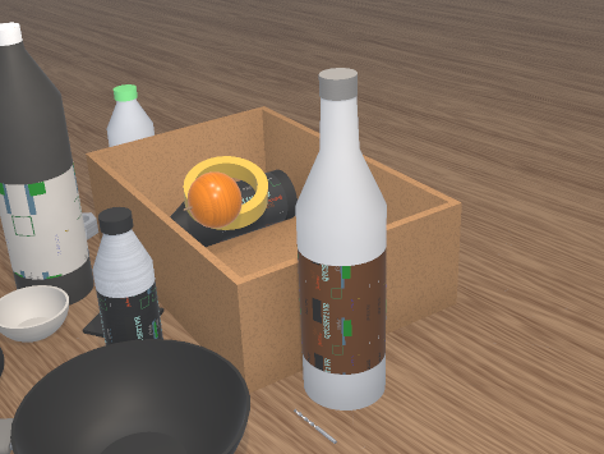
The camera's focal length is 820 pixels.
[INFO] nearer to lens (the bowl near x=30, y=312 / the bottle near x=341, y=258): bottle
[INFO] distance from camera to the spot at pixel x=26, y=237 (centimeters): 86
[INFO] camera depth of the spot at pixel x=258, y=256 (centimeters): 99
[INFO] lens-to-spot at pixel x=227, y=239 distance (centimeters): 102
